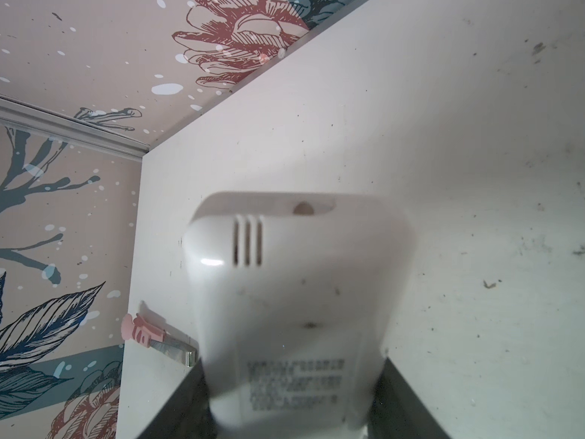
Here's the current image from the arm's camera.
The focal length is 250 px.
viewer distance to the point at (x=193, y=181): 45.4cm
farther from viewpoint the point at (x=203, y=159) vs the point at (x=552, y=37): The point at (x=203, y=159)
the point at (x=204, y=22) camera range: 33.6cm
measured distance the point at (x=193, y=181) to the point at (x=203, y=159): 4.3cm
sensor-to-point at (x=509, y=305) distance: 16.2cm
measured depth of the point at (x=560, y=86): 15.6cm
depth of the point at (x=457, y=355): 17.7cm
